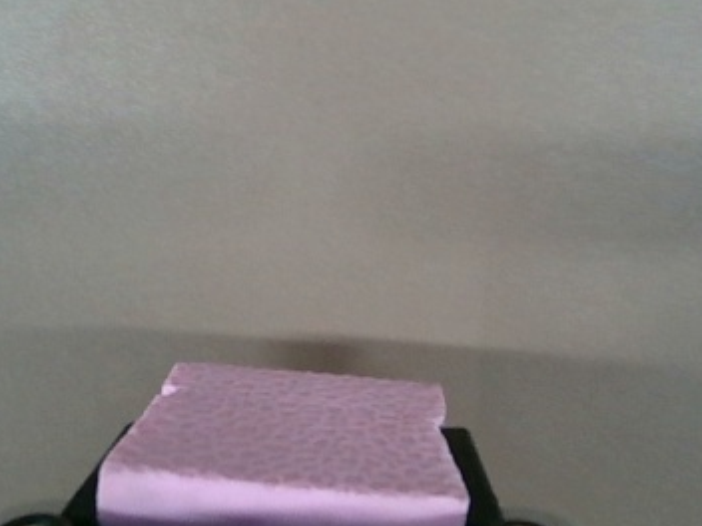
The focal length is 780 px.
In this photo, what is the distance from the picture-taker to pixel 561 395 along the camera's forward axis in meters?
0.219

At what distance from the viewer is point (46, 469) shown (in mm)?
229

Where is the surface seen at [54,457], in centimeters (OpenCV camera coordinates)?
(-8.6, 5.6, 22.8)

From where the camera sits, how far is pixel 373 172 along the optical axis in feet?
0.687

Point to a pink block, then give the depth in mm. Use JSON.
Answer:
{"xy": [284, 505], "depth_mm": 122}

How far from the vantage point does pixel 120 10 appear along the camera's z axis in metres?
0.204

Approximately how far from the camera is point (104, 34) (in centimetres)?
20.5

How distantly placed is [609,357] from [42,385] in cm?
16.0

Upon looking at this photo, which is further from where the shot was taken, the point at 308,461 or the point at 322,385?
the point at 322,385

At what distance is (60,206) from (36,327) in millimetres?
36

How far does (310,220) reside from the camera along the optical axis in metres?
0.213

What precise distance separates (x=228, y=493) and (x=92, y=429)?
0.389 feet

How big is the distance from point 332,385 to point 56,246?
9.6 cm

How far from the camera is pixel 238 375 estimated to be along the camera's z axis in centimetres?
16.9

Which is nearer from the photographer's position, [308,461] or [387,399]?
[308,461]

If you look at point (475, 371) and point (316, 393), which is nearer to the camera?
point (316, 393)

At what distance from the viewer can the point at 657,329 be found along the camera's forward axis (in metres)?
0.215

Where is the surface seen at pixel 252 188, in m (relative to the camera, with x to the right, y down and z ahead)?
(-0.027, -0.021, 0.212)
